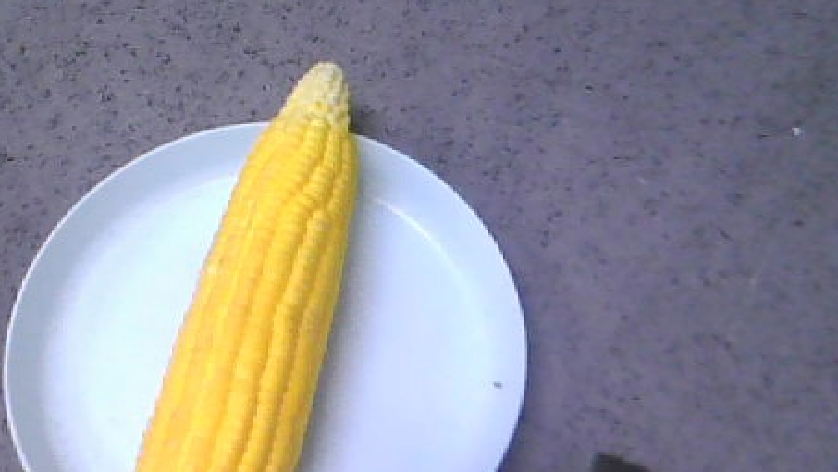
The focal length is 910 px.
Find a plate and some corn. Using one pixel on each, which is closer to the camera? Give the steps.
Plate: at (417, 408), depth ≈ 32.9 cm
Corn: at (222, 443), depth ≈ 28.5 cm
Depths: 28.5 < 32.9
Closer: corn
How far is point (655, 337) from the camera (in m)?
0.336
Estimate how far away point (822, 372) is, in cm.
32.8
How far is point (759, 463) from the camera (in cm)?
31.7
